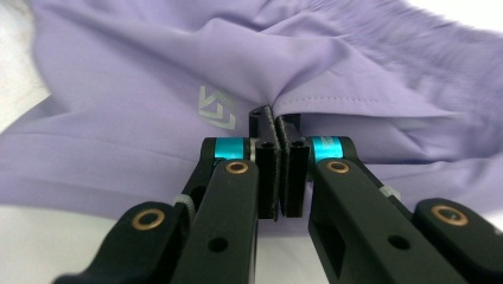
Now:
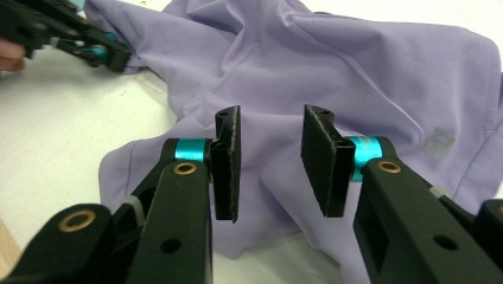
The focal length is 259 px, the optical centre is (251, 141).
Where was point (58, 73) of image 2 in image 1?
out of view
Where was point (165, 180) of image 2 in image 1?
on the gripper
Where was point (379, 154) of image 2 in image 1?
on the gripper
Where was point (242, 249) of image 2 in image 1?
out of view
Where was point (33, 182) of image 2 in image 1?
out of view
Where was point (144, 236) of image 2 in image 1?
on the gripper
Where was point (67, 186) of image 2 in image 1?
out of view
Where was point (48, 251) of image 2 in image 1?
on the gripper
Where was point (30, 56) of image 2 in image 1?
out of view
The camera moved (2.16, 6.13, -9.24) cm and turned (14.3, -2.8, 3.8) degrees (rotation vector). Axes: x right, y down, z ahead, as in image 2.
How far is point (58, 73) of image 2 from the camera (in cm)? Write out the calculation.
Match in image 1: out of view, so can't triangulate
Estimated depth ≈ 27.1 cm
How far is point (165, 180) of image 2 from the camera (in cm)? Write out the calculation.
Match in image 1: it moves with the camera, so can't triangulate
Estimated depth ≈ 6.9 cm
